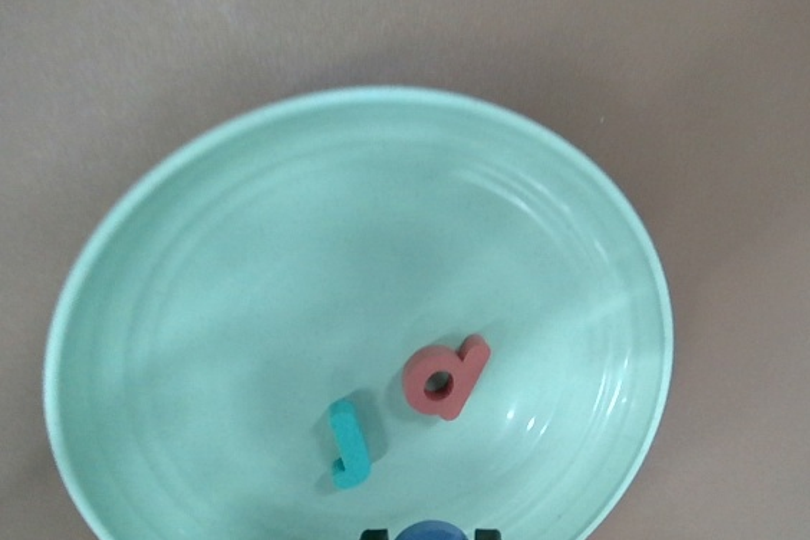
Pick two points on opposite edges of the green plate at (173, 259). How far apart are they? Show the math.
True span ≈ 18.8 cm
Edges: (45, 397), (668, 299)
Apparent span = √((668 - 45)² + (397 - 299)²) = 631 px
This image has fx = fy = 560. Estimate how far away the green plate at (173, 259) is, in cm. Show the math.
Distance = focal length · true span / apparent span = 560 · 18.8 / 631 = 16.7 cm
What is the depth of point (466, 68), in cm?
17.1
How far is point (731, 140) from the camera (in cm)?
20.5
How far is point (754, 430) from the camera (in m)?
0.27
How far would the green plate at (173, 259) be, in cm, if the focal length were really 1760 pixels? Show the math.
Distance = focal length · true span / apparent span = 1760 · 18.8 / 631 = 52.4 cm
